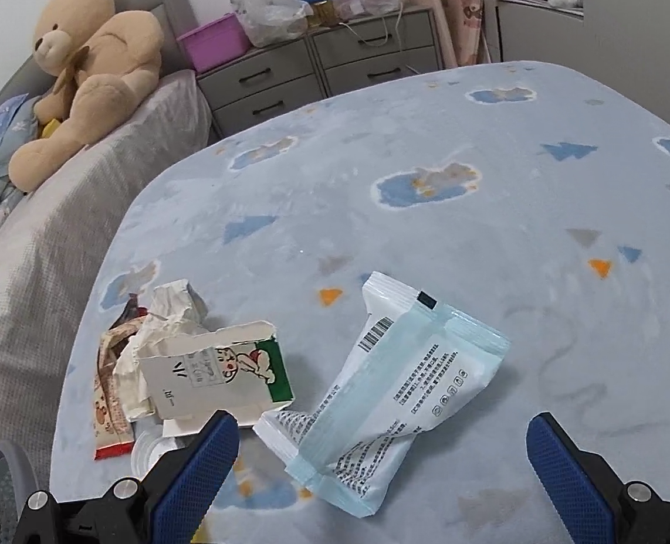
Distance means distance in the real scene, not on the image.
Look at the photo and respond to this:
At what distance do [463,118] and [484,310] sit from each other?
0.819ft

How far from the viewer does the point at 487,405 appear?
0.485 ft

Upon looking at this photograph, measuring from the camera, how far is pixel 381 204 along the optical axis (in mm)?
273

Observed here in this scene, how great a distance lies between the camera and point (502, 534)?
0.348 feet

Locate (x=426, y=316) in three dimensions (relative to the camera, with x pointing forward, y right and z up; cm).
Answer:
(14.7, 3.9, -1.8)

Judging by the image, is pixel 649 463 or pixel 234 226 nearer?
pixel 649 463

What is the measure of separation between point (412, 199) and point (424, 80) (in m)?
0.292

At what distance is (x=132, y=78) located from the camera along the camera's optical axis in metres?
0.941

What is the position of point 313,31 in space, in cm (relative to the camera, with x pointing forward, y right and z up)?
(114.7, -11.3, 91.4)

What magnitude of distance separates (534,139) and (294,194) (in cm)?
23.0

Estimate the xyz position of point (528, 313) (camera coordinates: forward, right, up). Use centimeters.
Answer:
(17.3, 10.4, -2.1)

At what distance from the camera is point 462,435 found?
0.469 ft

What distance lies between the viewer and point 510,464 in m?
0.126

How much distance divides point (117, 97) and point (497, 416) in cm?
107.0

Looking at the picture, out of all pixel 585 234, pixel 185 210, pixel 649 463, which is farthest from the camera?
pixel 185 210

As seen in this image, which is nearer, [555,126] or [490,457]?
[490,457]

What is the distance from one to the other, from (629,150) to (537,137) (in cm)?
9.4

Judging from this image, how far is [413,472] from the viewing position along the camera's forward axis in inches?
5.47

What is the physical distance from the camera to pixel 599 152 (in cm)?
24.9

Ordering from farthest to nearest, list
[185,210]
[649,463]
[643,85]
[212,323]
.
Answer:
1. [643,85]
2. [185,210]
3. [212,323]
4. [649,463]

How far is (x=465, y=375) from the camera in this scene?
134 mm

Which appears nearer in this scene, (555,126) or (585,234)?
(585,234)

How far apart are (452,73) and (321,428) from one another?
0.509 metres
